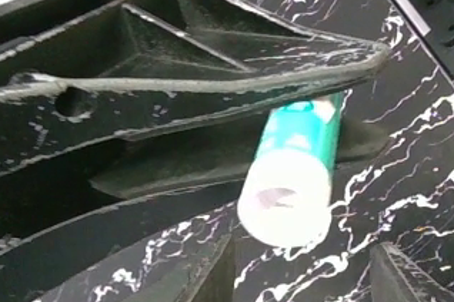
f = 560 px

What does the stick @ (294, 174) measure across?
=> 19 millimeters.
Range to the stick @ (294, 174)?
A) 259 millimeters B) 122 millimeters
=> B
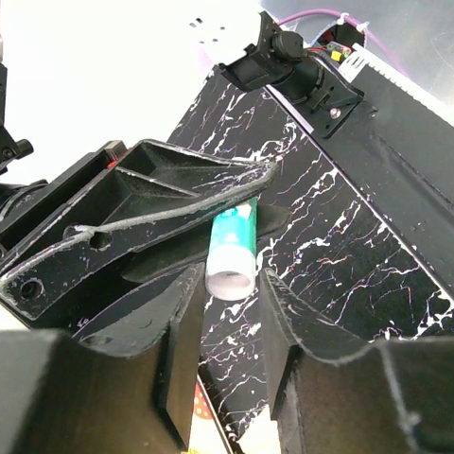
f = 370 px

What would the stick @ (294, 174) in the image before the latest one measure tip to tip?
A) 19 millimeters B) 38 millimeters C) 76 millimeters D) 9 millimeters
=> B
